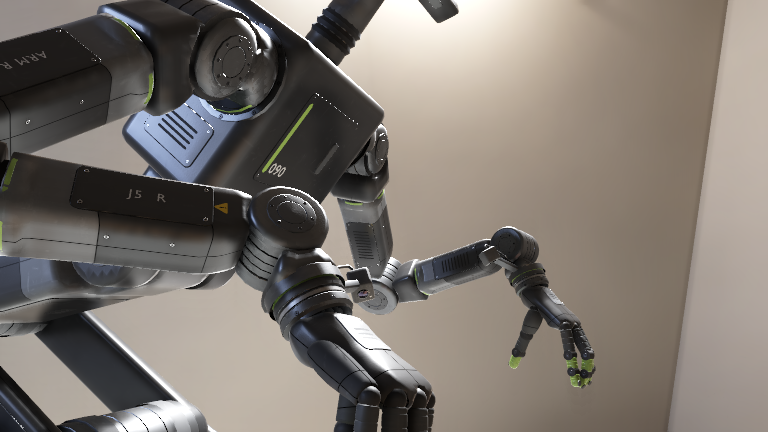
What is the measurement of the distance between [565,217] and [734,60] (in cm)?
106.8

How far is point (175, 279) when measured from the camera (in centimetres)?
86.9

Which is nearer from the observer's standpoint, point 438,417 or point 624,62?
point 438,417

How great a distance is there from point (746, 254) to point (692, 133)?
543 mm

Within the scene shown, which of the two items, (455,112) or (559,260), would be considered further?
(559,260)

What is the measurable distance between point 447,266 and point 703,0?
2.106 metres

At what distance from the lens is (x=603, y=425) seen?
2298 millimetres

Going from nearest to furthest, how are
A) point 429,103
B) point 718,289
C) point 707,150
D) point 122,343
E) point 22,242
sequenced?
point 22,242 < point 122,343 < point 429,103 < point 718,289 < point 707,150

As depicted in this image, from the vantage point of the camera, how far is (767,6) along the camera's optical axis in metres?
2.416

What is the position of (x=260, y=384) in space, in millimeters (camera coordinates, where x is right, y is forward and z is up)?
(-360, 1743, -491)

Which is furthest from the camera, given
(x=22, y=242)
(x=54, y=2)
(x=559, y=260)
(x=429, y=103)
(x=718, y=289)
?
(x=718, y=289)

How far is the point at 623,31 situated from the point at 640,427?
61.54 inches

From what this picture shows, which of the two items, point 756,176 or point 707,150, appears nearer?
point 756,176

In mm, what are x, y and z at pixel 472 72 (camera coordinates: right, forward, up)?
(302, 2043, 490)

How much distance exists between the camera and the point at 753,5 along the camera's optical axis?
2.473m

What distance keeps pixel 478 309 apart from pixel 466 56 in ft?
2.837

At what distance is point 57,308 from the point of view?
0.946 metres

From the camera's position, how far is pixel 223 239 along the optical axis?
1.514 feet

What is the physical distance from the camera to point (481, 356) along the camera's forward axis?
81.23 inches

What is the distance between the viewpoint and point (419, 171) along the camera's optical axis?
195.9 centimetres

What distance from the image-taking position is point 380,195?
109.7 cm

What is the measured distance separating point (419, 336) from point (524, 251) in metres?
0.981

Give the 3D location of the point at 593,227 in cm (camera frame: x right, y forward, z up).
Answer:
(79.6, 227.3, -4.4)
